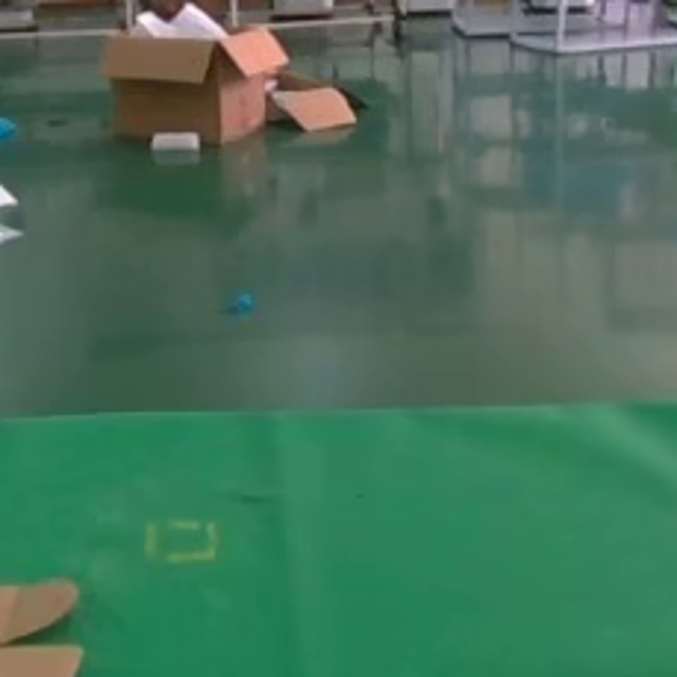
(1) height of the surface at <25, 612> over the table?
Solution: 0.0 inches
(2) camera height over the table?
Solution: 13.5 inches
